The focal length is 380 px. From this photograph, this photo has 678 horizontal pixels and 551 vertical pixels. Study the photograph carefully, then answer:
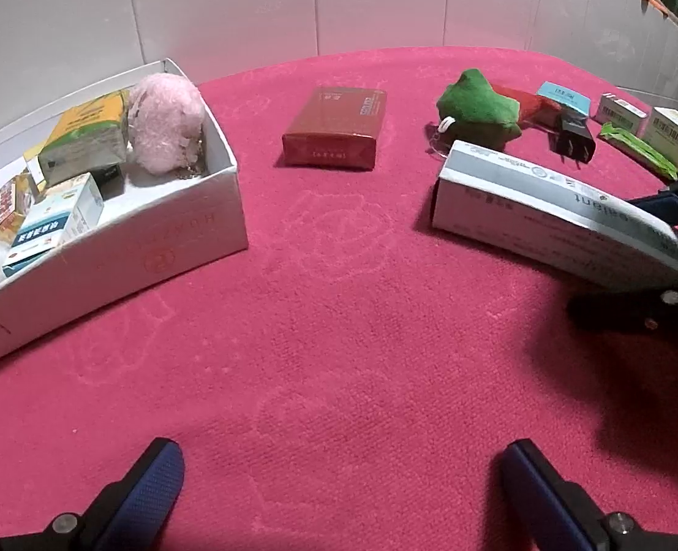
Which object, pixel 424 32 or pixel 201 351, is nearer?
pixel 201 351

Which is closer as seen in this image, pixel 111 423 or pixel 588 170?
pixel 111 423

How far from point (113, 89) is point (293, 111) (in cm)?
21.0

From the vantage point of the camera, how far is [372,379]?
124mm

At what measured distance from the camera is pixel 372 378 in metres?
0.124

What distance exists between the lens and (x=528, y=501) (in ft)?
0.261

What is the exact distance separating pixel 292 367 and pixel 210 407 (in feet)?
0.104

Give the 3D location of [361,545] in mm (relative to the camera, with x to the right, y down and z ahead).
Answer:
(6, 75, 87)

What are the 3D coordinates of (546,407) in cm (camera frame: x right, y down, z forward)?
(7.4, 4.5, 11.4)

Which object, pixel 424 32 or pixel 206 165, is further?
pixel 424 32

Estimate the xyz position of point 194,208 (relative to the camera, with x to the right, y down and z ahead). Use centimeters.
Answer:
(-5.5, -2.7, 13.8)

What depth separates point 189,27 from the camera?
311mm

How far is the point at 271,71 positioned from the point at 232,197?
294 millimetres

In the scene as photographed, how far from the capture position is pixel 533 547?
3.22 inches

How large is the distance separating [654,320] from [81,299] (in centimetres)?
22.3

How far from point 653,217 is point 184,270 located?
0.232 meters

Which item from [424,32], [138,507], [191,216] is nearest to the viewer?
[138,507]

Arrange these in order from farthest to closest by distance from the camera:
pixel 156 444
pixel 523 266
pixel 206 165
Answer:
pixel 206 165 → pixel 523 266 → pixel 156 444

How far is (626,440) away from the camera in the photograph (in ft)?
0.334

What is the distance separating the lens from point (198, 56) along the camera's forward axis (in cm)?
33.9

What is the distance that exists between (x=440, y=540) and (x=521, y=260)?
0.415 feet

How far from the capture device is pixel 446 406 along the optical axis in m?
0.116

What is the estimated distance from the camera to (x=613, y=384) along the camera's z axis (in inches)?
4.65
